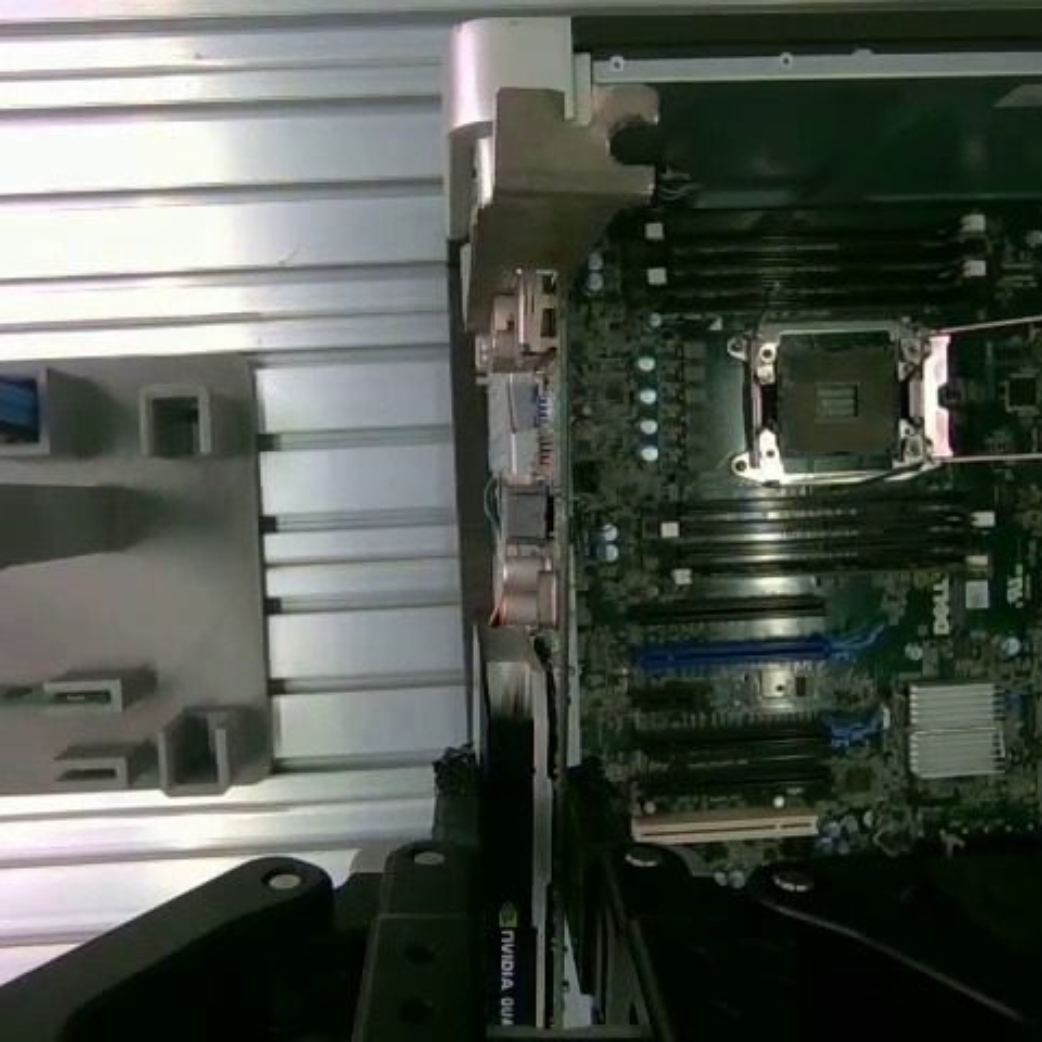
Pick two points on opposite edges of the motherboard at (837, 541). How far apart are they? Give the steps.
Actual span ≈ 30.4 cm
Endpoints: (837, 213), (837, 854)
Span in pixels = 854 - 213 = 641 px
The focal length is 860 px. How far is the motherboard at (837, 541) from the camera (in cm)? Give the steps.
Depth = focal length · actual span / span in pixels = 860 · 30.4 / 641 = 40.8 cm
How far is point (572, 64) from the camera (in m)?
0.24
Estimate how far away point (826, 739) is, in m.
0.41
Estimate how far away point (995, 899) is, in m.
0.36
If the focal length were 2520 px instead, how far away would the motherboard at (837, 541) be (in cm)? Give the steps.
Depth = focal length · actual span / span in pixels = 2520 · 30.4 / 641 = 119.5 cm
